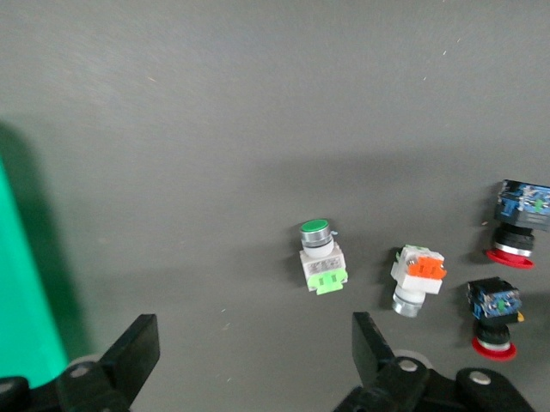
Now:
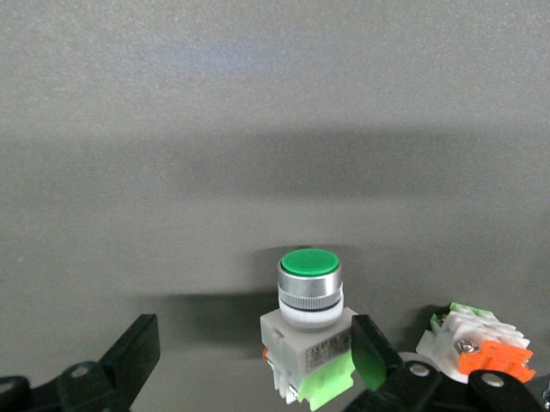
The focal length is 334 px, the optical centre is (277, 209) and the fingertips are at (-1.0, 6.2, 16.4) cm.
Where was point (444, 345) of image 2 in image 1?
[402, 265]
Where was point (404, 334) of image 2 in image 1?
[383, 265]
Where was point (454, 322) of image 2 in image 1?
[405, 252]
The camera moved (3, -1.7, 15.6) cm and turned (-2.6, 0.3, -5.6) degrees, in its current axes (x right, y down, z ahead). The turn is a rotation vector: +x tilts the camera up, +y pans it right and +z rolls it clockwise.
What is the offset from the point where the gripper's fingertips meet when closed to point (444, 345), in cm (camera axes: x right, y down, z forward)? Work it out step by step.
Match in image 1: (402, 265)
Lens distortion: small
With the camera's turn undone = (402, 265) rotated by (2.6, -0.3, 5.6) degrees = (394, 261)
Parallax in y = 261 - 345 = -84 px
Pixels from centre = 261 - 209 = 52 px
Depth = (focal length · move down - pixels from centre · move ahead) / parallax = (334 · (-1.7) - 52 · 15.6) / (-84) = (-567.8 - 811.2) / (-84) = -1379 / (-84) = 16.4 cm
Right of the camera ≈ 8.3 cm
Down from the camera ≈ 6.8 cm
Offset = (right, down, depth) - fingertips = (8.3, 6.8, 16.4) - (-1.0, 6.2, 16.4) = (9.3, 0.6, 0.0) cm
Between the fingers? no
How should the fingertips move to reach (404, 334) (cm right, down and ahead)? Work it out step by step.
Match in image 1: (383, 265)
Lens distortion: small
With the camera's turn undone = (383, 265) rotated by (2.6, -0.3, 5.6) degrees = (375, 259)
Parallax in y = 259 - 334 = -75 px
Pixels from centre = 259 - 209 = 50 px
Depth = (focal length · move down - pixels from centre · move ahead) / parallax = (334 · (-1.7) - 50 · 15.6) / (-75) = (-567.8 - 780) / (-75) = -1347.8 / (-75) = 18.0 cm
Right of the camera = (x - centre x) · depth / focal length = (404 - 277) · 18.0 / 334 = 6.8 cm
Down from the camera = (y - centre y) · depth / focal length = (334 - 209) · 18.0 / 334 = 6.7 cm
Offset = (right, down, depth) - fingertips = (6.8, 6.7, 18.0) - (-1.0, 6.2, 16.4) = (7.8, 0.5, 1.6) cm
Between the fingers? no
